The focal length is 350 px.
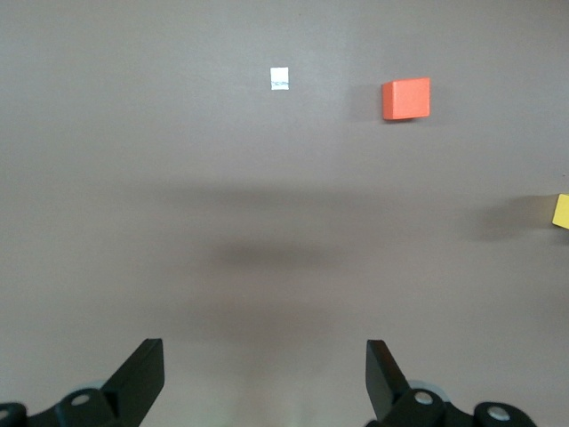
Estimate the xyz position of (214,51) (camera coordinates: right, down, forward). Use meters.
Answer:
(-0.100, -0.229, 0.472)

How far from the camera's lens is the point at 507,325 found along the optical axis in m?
0.601

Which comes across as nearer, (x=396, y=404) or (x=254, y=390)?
(x=396, y=404)

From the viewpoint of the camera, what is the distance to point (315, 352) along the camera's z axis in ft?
1.992

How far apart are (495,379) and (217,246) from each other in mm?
564

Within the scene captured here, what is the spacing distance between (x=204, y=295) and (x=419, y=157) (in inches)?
15.99

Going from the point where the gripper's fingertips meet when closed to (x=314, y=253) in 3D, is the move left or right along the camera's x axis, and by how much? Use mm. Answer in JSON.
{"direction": "right", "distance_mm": 54}

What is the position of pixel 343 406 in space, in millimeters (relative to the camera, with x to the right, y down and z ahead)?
(106, 355, 642)

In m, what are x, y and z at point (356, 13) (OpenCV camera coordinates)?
(0.095, -0.276, 0.464)

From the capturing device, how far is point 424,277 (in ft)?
1.877

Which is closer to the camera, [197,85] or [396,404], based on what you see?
[396,404]

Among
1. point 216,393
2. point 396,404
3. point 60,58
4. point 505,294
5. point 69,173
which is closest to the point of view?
point 396,404

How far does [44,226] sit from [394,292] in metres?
0.571

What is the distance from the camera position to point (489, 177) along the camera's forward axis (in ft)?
1.739

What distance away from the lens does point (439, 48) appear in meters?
0.478

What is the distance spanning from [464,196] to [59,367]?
0.746 metres

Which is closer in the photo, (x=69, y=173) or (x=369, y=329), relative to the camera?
(x=69, y=173)

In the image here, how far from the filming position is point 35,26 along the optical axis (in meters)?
0.458

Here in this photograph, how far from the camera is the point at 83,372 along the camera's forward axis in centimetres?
60.7

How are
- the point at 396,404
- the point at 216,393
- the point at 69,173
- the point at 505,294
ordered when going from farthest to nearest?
the point at 216,393
the point at 505,294
the point at 69,173
the point at 396,404

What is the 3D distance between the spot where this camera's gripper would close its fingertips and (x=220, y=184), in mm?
386

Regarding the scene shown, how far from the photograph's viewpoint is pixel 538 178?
532 mm

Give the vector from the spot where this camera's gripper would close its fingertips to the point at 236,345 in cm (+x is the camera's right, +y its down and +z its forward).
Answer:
(-7.9, 16.1, 43.5)

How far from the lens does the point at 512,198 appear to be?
0.540m

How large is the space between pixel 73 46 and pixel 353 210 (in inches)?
18.08

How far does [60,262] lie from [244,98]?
393 mm

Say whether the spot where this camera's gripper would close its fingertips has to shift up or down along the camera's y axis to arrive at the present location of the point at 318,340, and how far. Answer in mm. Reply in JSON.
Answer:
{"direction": "down", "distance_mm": 152}
